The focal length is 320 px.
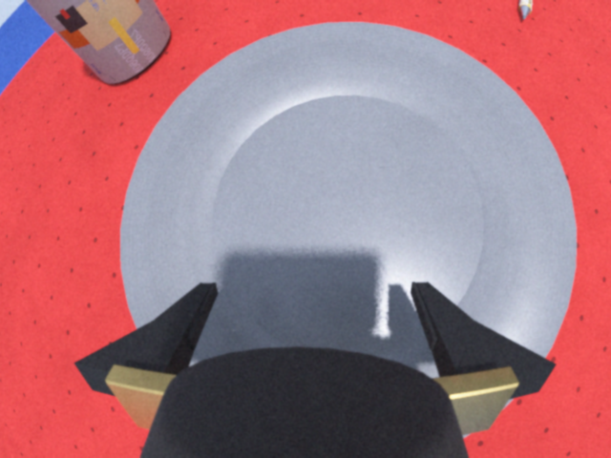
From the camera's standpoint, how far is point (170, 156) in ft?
0.517

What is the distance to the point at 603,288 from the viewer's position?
120 millimetres

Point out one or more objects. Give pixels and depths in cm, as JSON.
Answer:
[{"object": "plate", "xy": [349, 198], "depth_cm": 14.8}]

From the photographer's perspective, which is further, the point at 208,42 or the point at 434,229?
the point at 208,42

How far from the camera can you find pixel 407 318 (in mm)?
132

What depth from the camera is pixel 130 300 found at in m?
0.139

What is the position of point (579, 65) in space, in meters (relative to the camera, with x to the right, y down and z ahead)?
(0.196, -0.120, 0.152)

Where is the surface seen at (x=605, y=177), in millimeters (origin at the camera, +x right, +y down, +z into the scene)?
(180, -31, 133)

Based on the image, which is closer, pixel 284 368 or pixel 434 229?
pixel 284 368

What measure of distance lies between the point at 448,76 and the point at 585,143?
9.9 cm

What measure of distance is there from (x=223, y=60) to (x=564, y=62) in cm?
23.0

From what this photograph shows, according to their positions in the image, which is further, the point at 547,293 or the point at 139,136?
the point at 139,136

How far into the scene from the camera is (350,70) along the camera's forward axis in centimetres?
15.9

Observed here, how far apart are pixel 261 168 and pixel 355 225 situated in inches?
2.15

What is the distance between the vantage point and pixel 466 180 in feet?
0.465

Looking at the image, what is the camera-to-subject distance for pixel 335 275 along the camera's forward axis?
0.140m

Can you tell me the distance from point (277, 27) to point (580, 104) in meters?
0.210

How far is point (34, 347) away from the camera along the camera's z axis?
0.521 feet
